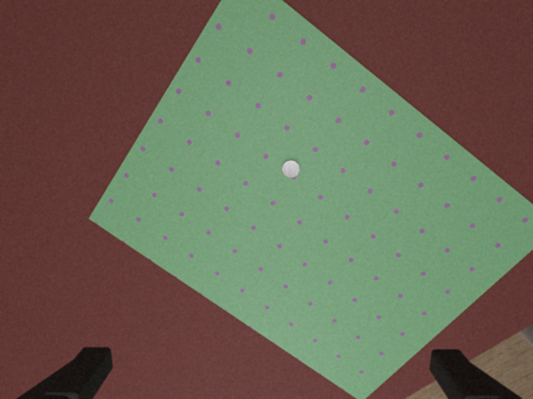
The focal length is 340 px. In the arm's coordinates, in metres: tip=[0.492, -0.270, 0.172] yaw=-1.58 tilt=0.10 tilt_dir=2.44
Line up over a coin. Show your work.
Coin: at (291, 169)
Spot straight below the gripper: (286, 174)
Offset right in the image: about 0.005 m
Offset up in the image: about 0.006 m
Image right, in the arm's axes = (cos(yaw), sin(yaw)) = (cos(-1.58), sin(-1.58)) = (-0.009, -1.000)
Image up, in the arm's axes = (-sin(yaw), cos(yaw)) = (1.000, -0.009)
Move = offset right * image right + offset up * image up = 0.005 * (-0.009, -1.000) + 0.006 * (1.000, -0.009) = (0.006, -0.005) m
Goal = tip + move = (0.492, -0.270) + (0.006, -0.005) = (0.498, -0.275) m
Length of the move = sqrt(0.006^2 + (-0.005)^2) = 0.008 m
Lined up before the move (within 0.02 m)? 0.008 < 0.02, so yes
